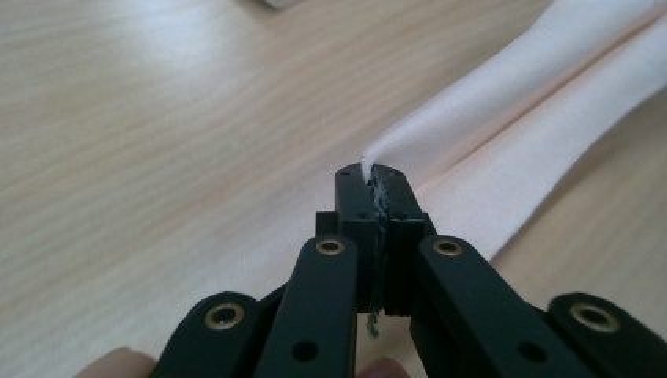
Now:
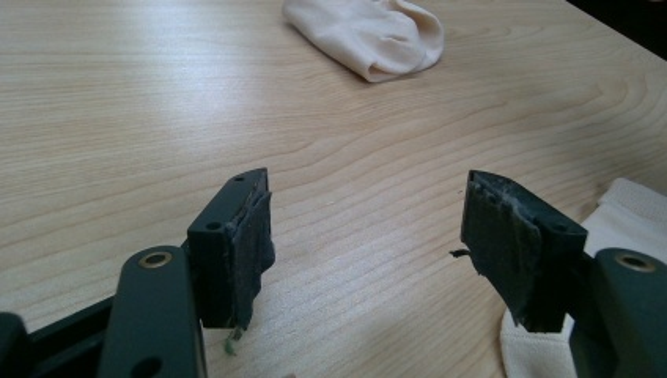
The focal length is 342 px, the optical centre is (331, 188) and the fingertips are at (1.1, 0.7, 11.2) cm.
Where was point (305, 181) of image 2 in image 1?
[211, 127]
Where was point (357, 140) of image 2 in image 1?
[265, 75]
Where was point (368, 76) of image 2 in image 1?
[275, 2]
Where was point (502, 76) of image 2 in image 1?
out of view
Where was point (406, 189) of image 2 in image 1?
[312, 115]
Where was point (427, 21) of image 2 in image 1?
out of view
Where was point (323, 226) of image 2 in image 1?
[228, 167]
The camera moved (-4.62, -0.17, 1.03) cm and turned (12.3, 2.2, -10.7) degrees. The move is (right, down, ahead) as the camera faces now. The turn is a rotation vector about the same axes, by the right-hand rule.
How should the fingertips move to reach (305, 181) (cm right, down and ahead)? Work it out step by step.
In image 1: (211, 127)
Lens distortion: small
Without the rotation = (211, 127) rotated by (-12.3, -2.2, 10.7) degrees = (205, 178)
Disparity in x = 205 − 305 = -100 px
Pixels from centre = 205 − 331 = -126 px
Depth = (focal length × move right − pixels from centre × move ahead) / disparity = (342 × (-4.62) − (-126) × 1.03) / (-100) = (-1580.04 − (-129.78)) / (-100) = -1450.26 / (-100) = 14.5 cm
Right of the camera = (x − centre x) × depth / focal length = (305 − 331) × 14.5 / 342 = -1.1 cm
Down from the camera = (y − centre y) × depth / focal length = (181 − 188) × 14.5 / 342 = -0.3 cm
Offset = (right, down, depth) − fingertips = (-1.1, -0.3, 14.5) − (1.1, 0.7, 11.2) = (-2.2, -1.0, 3.3) cm
Between the fingers? no
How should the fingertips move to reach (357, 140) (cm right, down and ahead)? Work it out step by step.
In image 1: (265, 75)
Lens distortion: small
Without the rotation = (265, 75) rotated by (-12.3, -2.2, 10.7) degrees = (269, 140)
Disparity in x = 269 − 357 = -88 px
Pixels from centre = 269 − 331 = -62 px
Depth = (focal length × move right − pixels from centre × move ahead) / disparity = (342 × (-4.62) − (-62) × 1.03) / (-88) = (-1580.04 − (-63.86)) / (-88) = -1516.18 / (-88) = 17.2 cm
Right of the camera = (x − centre x) × depth / focal length = (357 − 331) × 17.2 / 342 = 1.3 cm
Down from the camera = (y − centre y) × depth / focal length = (140 − 188) × 17.2 / 342 = -2.4 cm
Offset = (right, down, depth) − fingertips = (1.3, -2.4, 17.2) − (1.1, 0.7, 11.2) = (0.2, -3.1, 6.0) cm
Between the fingers? no
